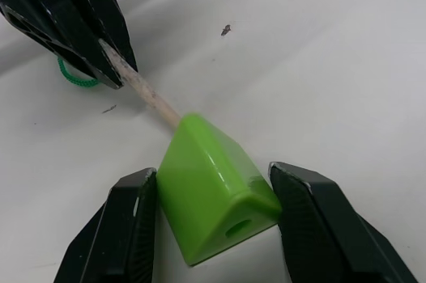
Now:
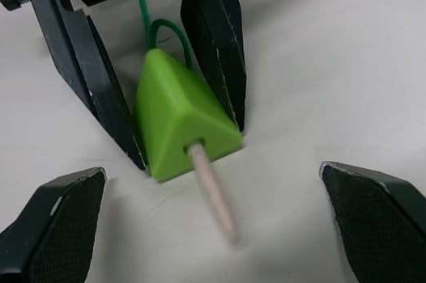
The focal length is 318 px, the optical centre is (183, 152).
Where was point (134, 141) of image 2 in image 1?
moved
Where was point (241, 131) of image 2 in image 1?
moved
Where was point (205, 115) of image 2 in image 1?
moved
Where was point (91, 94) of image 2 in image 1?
moved
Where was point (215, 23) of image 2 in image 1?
moved
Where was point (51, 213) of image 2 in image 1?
on the gripper
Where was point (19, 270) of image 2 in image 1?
on the gripper
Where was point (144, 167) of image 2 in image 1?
moved
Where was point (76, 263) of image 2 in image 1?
on the gripper
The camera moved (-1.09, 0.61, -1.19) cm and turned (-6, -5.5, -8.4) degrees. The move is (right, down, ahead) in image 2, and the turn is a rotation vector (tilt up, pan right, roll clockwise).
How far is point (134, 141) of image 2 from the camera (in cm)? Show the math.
Match in image 1: it moved, so can't triangulate
Depth ≈ 10.2 cm
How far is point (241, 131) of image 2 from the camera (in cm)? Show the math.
Match in image 1: it moved, so can't triangulate
Depth ≈ 11.2 cm
